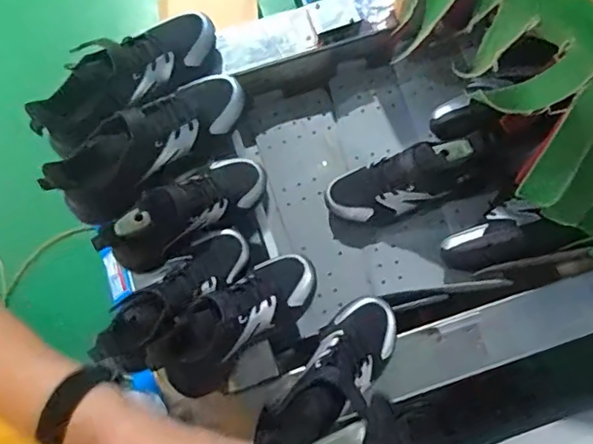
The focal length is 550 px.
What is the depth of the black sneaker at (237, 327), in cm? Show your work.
Edge pixels: (170, 382), (307, 258)
True size across the line of sight ≈ 23.2 cm
Apparent size = sqrt((307 - 170)^2 + (382 - 258)^2) = 185 px
Distance from the camera = focal length * true size / apparent size = 550 * 23.2 / 185 = 69.0 cm
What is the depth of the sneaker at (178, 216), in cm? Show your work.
Edge pixels: (114, 255), (259, 164)
True size across the line of sight ≈ 22.8 cm
Apparent size = sqrt((259 - 114)^2 + (255 - 164)^2) = 171 px
Distance from the camera = focal length * true size / apparent size = 550 * 22.8 / 171 = 73.3 cm
